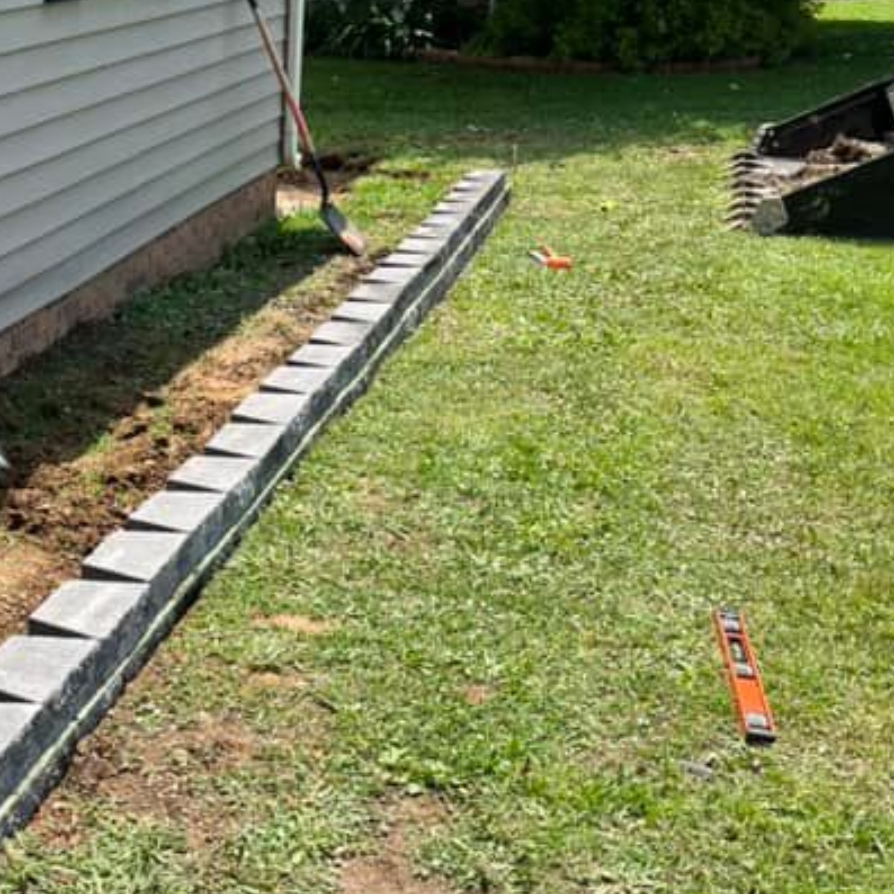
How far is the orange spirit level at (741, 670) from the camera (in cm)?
380.1
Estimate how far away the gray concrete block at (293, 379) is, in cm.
547.3
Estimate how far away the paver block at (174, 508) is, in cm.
434.0
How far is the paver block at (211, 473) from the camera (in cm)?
460.9
